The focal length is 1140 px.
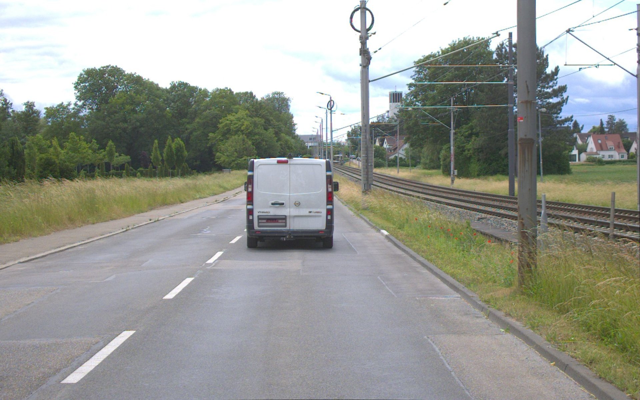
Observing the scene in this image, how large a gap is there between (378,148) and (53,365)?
37.6 meters

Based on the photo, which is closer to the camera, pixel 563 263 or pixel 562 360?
pixel 562 360

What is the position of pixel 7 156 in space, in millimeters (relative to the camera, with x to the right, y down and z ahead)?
(-12546, -1586, 46101)

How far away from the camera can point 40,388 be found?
837 centimetres

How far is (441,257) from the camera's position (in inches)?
822

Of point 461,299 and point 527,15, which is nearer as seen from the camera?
point 527,15

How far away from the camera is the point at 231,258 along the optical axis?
21.4 metres

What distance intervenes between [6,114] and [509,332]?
3790 cm

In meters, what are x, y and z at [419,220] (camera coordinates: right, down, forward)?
(2.77, 0.67, 31.16)

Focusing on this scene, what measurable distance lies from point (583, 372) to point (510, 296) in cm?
475

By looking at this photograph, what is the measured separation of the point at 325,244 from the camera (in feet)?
77.9

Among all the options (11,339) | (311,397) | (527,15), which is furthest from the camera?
(527,15)

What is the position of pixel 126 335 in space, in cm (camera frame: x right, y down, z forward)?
(-189, 137, 1128)

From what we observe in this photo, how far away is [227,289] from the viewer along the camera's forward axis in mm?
15854

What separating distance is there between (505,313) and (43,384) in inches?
220

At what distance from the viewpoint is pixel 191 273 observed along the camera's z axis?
60.0 ft

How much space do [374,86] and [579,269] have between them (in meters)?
35.8

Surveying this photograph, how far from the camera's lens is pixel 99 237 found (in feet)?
100

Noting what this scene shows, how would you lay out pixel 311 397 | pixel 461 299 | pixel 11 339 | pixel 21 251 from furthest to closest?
pixel 21 251 > pixel 461 299 > pixel 11 339 > pixel 311 397

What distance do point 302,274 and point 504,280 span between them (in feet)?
12.7

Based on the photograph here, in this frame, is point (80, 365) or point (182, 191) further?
point (182, 191)

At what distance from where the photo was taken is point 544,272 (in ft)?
42.1

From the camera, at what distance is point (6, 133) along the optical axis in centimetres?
4579
